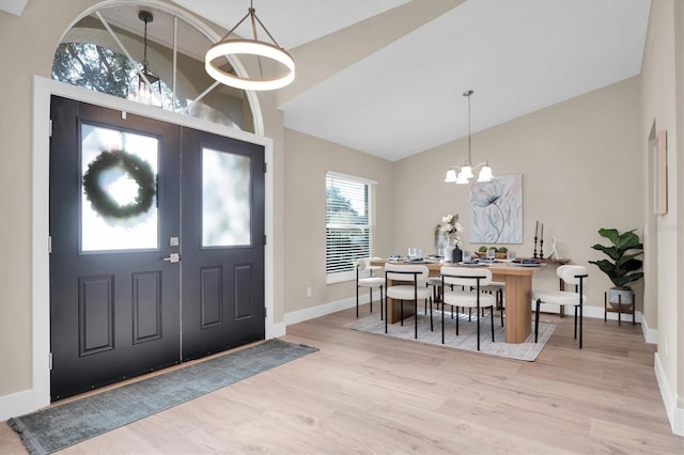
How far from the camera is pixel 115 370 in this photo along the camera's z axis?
3041 millimetres

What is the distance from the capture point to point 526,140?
19.3 ft

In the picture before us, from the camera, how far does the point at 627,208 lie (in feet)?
16.7

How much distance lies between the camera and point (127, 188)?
314 cm

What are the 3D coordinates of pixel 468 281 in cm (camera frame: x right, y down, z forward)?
(132, 56, 397)

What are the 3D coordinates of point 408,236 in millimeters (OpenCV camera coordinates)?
(1250, 170, 7137)

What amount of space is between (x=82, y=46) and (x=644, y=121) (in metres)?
5.63

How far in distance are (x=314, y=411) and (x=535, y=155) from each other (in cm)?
506

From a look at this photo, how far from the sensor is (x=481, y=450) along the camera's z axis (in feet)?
6.91

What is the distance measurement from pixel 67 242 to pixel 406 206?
5473 millimetres

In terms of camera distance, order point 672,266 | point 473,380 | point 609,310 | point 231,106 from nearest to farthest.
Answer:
point 672,266 < point 473,380 < point 231,106 < point 609,310

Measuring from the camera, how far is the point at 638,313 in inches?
195

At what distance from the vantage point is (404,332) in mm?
4574

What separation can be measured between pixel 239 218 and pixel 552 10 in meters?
3.58

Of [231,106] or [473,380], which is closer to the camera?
[473,380]

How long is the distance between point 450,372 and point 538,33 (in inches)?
132

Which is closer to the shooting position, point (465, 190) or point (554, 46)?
point (554, 46)

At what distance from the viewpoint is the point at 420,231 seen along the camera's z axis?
6988mm

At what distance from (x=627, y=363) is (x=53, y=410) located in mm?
4621

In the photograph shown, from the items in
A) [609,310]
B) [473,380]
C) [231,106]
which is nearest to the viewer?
[473,380]

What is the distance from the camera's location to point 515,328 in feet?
13.3

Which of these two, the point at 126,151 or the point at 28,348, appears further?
the point at 126,151

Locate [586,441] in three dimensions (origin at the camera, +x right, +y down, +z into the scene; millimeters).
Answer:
(1398, 1227, 2184)
